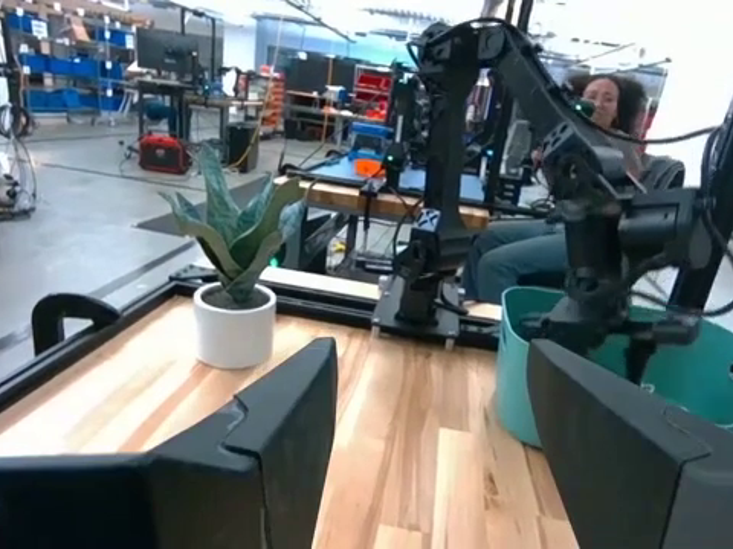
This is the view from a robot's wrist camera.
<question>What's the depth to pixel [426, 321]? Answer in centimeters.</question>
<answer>About 71.3 centimeters.</answer>
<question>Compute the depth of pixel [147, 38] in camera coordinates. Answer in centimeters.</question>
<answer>About 518.7 centimeters.</answer>
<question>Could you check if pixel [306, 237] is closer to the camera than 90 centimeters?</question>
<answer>No.</answer>
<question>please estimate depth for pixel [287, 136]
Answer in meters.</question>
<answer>About 5.464 meters.</answer>
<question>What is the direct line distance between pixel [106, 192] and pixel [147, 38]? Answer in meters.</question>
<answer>About 1.838 meters.</answer>
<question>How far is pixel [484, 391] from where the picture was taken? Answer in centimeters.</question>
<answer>About 60.2 centimeters.</answer>
